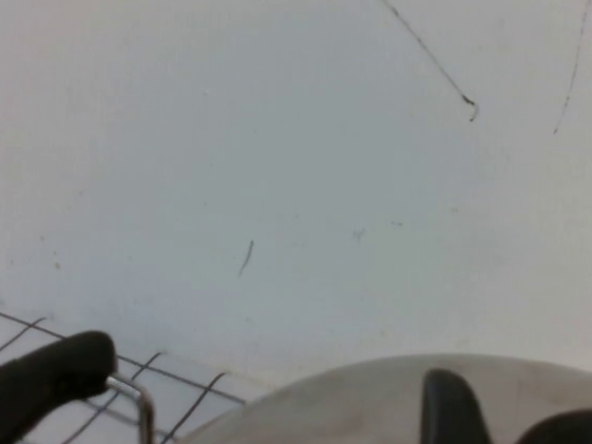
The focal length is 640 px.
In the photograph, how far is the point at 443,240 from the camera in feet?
1.045

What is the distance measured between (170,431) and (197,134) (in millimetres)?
185

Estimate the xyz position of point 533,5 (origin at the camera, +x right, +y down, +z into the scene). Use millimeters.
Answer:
(96, -87, 261)

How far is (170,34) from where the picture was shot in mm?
331

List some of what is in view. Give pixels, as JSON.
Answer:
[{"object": "lid", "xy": [342, 421]}]

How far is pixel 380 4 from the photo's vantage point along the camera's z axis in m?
0.285

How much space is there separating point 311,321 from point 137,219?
0.122 meters

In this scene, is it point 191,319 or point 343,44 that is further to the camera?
point 191,319

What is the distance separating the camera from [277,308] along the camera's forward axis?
375 millimetres

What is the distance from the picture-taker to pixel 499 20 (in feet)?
0.880

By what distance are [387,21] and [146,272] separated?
21.8 centimetres

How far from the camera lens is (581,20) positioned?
25.6cm

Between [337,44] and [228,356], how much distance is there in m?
0.211

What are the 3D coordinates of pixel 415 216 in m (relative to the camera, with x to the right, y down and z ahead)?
(0.060, -0.003, 0.320)

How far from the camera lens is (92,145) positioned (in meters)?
0.381

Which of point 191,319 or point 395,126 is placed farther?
point 191,319

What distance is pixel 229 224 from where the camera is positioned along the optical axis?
36.3 cm

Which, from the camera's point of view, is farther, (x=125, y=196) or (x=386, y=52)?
(x=125, y=196)
